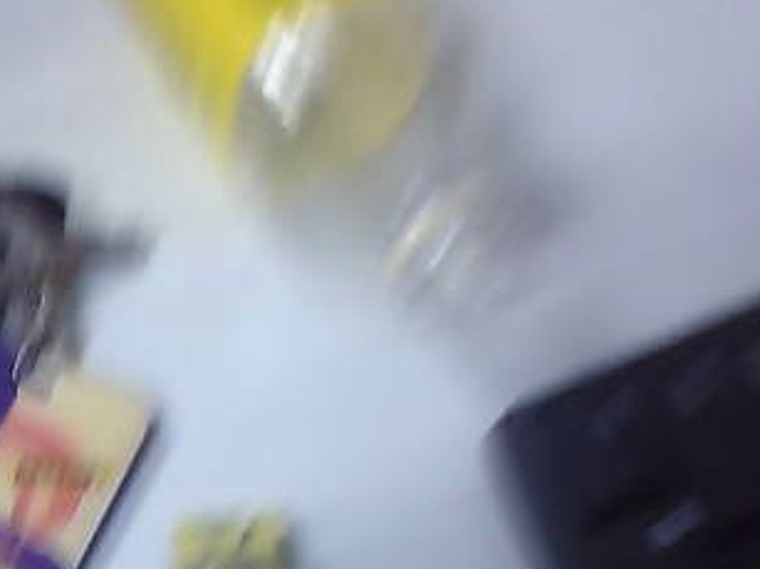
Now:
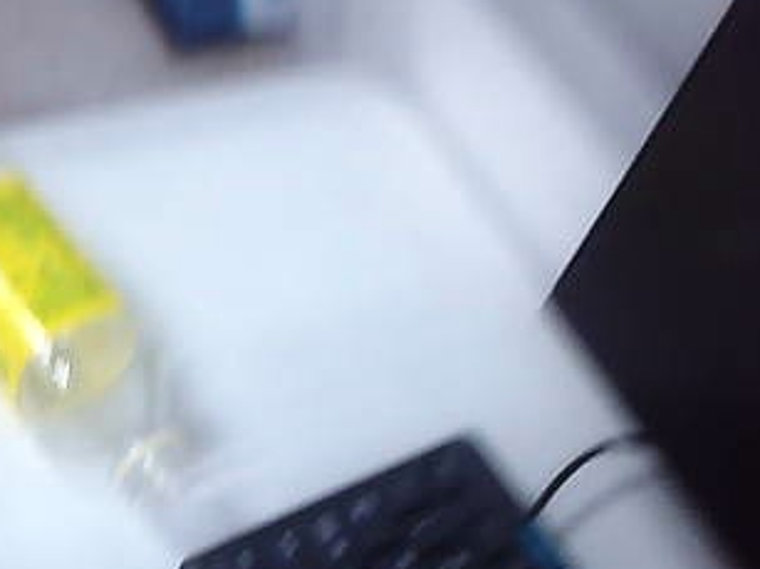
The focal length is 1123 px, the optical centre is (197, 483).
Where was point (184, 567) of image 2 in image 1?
[503, 427]
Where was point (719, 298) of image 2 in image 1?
out of view
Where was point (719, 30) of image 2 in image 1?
out of view
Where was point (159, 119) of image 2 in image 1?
out of view
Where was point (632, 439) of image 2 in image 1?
out of view
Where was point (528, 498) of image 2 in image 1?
out of view
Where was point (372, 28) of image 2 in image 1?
out of view
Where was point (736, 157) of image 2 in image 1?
out of view
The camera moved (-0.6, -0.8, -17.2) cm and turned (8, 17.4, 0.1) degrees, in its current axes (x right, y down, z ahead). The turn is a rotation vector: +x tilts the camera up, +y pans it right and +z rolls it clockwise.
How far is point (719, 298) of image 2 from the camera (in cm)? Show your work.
Same point in image 1: out of view, so can't triangulate
Depth by eye ≈ 37.6 cm
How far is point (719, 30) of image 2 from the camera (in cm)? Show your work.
Same point in image 1: out of view, so can't triangulate
Depth by eye ≈ 34.8 cm
